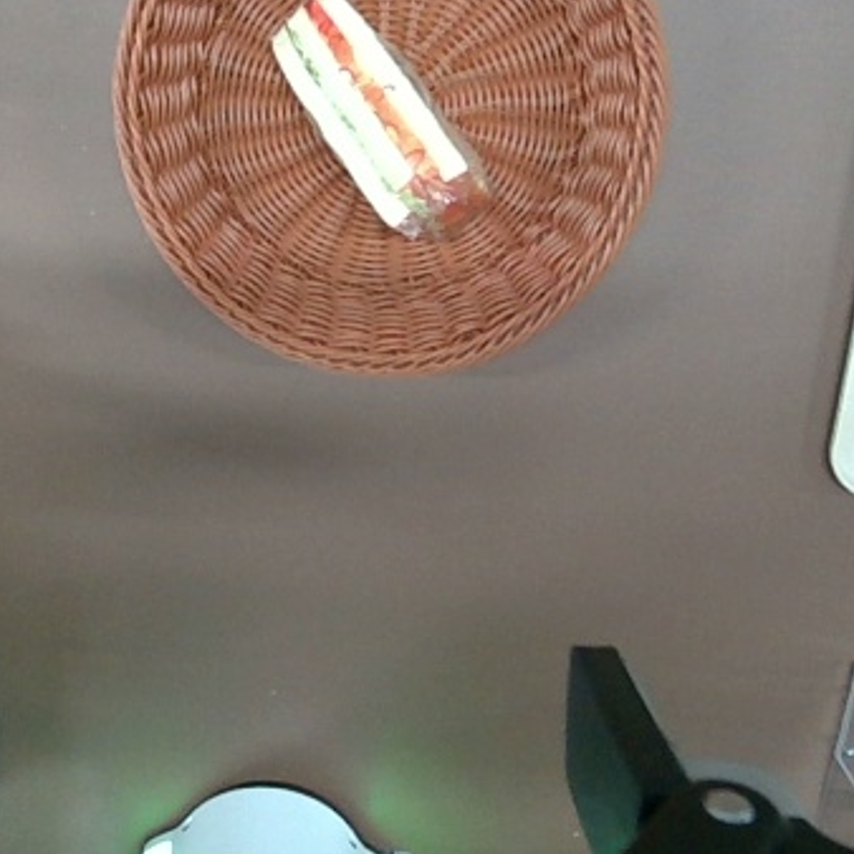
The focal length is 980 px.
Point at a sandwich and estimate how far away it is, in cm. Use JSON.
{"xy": [375, 114], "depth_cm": 47.4}
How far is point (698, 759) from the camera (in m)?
0.694
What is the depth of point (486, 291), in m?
0.572
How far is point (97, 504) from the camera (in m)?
0.655
